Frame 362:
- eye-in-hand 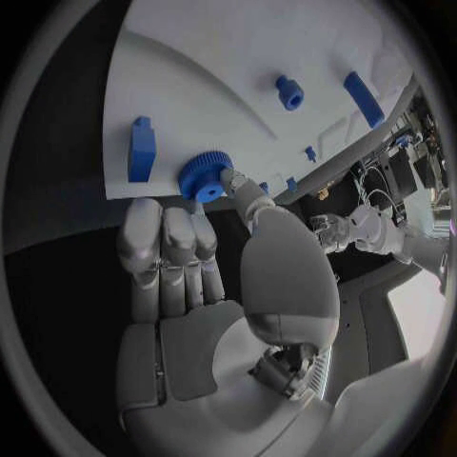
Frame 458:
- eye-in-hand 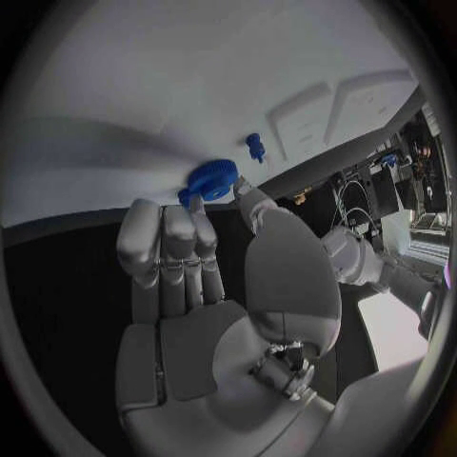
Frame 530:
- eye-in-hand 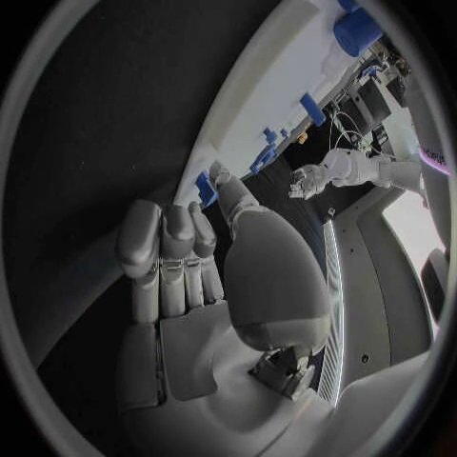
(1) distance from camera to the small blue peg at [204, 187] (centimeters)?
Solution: 13.4
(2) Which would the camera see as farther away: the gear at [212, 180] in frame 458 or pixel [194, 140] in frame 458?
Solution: gear at [212, 180] in frame 458
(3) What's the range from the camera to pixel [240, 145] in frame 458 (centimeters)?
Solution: 11.1
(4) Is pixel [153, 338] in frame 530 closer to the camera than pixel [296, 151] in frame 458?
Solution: Yes.
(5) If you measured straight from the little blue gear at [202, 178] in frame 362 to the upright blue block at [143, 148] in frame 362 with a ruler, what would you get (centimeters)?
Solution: 6.8
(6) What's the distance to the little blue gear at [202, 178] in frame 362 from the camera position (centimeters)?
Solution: 11.6
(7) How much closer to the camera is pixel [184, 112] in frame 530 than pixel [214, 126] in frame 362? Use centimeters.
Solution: 2.1
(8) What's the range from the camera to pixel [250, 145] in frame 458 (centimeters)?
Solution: 10.3
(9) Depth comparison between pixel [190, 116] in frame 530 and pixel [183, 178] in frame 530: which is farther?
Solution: pixel [183, 178] in frame 530
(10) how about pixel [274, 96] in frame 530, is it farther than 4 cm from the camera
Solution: Yes.
